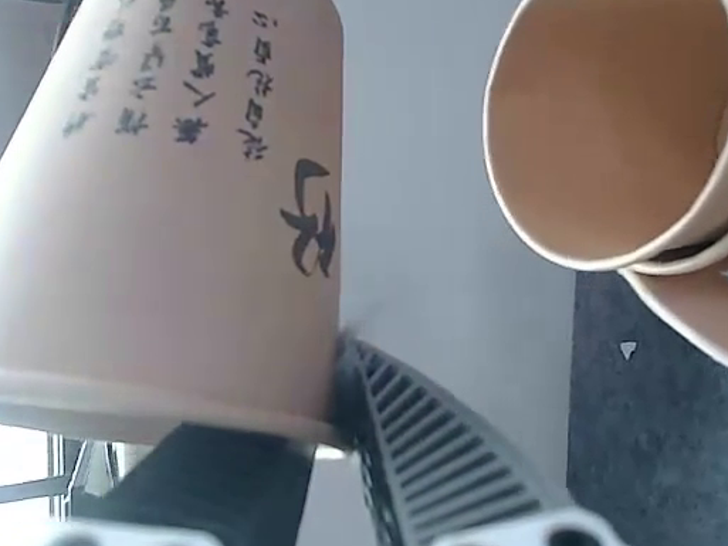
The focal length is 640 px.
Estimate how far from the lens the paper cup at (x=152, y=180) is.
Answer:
5.3 in.
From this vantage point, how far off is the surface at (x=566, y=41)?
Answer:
7.1 in.
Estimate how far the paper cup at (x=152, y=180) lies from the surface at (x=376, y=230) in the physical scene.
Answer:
8.3 in.
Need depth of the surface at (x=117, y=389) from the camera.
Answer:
4.5 in.
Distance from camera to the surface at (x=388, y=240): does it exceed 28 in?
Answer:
No.
